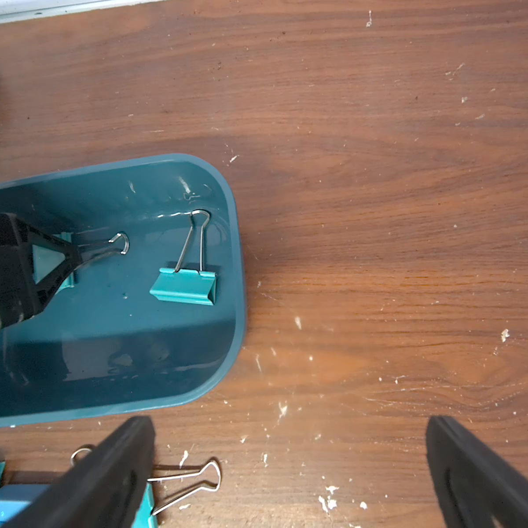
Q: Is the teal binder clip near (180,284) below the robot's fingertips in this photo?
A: No.
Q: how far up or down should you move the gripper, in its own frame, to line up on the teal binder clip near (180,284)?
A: Down: 0.042 meters.
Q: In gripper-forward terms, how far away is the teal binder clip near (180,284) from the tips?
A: Approximately 0.161 meters.
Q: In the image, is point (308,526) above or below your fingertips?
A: Below.
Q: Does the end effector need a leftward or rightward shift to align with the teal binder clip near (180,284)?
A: Left.
